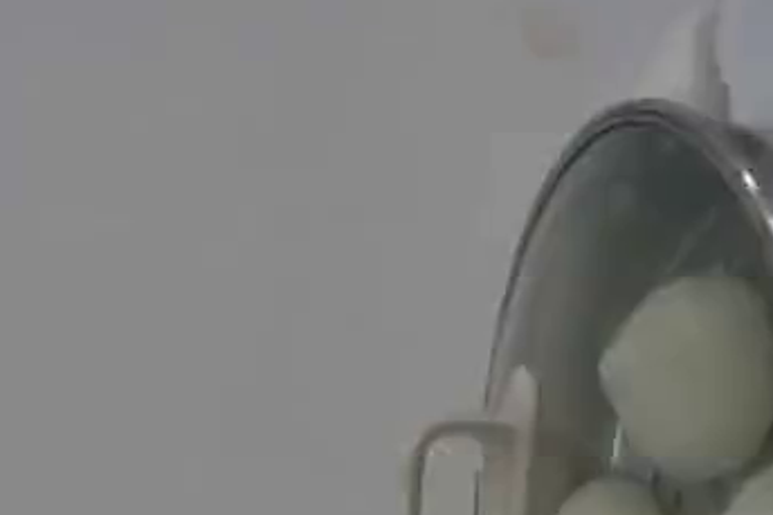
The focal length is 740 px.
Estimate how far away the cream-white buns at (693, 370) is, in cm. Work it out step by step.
Physical span ≈ 7.4 cm
Opposite edges: (658, 290), (738, 469)
Span in pixels = √((738 - 658)² + (469 - 290)²) = 196 px
Depth = focal length · physical span / span in pixels = 740 · 7.4 / 196 = 27.9 cm
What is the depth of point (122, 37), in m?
0.570
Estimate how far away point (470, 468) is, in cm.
59.3
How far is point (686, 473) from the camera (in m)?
0.295
